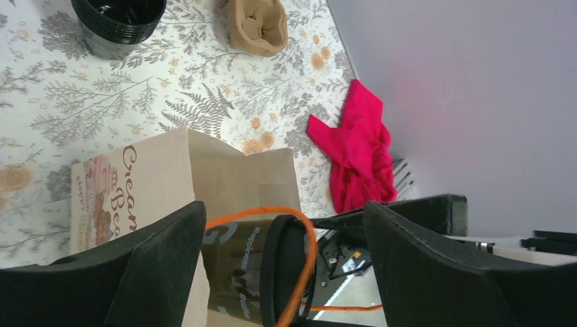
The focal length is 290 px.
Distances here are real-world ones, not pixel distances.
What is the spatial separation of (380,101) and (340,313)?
0.534m

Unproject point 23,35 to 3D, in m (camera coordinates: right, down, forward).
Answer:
(-0.332, -0.163, 0.362)

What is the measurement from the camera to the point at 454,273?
6.7 centimetres

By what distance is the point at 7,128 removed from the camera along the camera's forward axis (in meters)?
0.346

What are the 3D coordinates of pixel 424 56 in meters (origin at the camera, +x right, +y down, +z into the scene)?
(0.321, -0.262, 0.693)

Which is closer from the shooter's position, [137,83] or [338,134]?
[137,83]

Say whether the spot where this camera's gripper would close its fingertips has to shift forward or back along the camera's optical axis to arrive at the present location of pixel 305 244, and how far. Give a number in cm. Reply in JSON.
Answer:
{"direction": "forward", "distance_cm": 8.2}

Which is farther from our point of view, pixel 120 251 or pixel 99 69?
pixel 99 69

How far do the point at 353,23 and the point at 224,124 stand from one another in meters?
0.487

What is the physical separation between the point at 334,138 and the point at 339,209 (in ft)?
0.527

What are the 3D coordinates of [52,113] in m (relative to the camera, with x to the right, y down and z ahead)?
(-0.306, -0.068, 0.372)

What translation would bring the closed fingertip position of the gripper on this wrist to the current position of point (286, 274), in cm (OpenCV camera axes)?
(0.0, 5.3, 4.6)

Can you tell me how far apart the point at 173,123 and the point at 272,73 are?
231 millimetres

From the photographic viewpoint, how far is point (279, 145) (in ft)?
1.937

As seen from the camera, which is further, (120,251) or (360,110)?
(360,110)

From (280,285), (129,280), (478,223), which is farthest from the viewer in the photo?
(478,223)

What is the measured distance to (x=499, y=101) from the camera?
631 mm

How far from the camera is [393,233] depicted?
0.105 metres

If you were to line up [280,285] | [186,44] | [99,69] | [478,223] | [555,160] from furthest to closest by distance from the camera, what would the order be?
[478,223]
[555,160]
[186,44]
[99,69]
[280,285]

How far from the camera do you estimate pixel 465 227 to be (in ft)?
0.489

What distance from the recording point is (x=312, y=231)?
0.730 feet

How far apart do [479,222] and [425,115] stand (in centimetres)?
33.5

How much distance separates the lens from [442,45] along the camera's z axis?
2.146 feet

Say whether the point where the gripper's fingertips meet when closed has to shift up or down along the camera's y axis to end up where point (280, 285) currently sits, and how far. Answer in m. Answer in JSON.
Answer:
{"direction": "down", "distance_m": 0.060}

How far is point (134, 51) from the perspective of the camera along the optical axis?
17.27 inches

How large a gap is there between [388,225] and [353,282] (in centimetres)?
63.6

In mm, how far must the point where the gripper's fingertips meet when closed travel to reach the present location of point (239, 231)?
86
